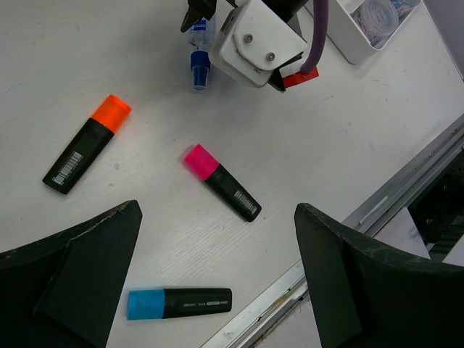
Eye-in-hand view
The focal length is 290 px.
If we keep only the pixel columns to the right of the orange highlighter at <102, 126>'s center, is the pink highlighter at <201, 163>'s center kept? Answer in JSON. Answer: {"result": "yes"}
Would panning the wrist camera slightly left bring the orange highlighter at <102, 126> nearer the image centre? Answer in JSON. Answer: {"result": "yes"}
